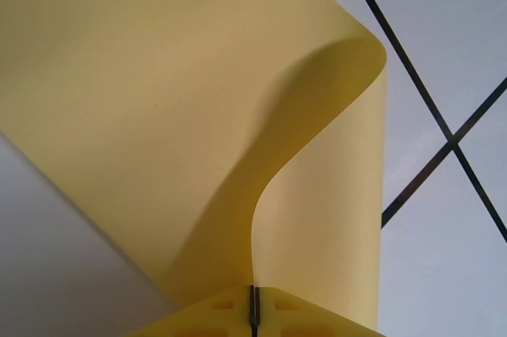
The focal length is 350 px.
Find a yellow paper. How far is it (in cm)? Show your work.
Pixel: (159, 85)
Edge pixels: (13, 143), (381, 143)
Apparent size = 381 − 13 = 368 px
True size ≈ 10.6 cm
Depth = focal length × true size ÷ apparent size = 350 × 10.6 ÷ 368 = 10.1 cm
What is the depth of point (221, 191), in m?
0.098
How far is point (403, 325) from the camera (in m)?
0.123
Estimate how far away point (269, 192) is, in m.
0.103
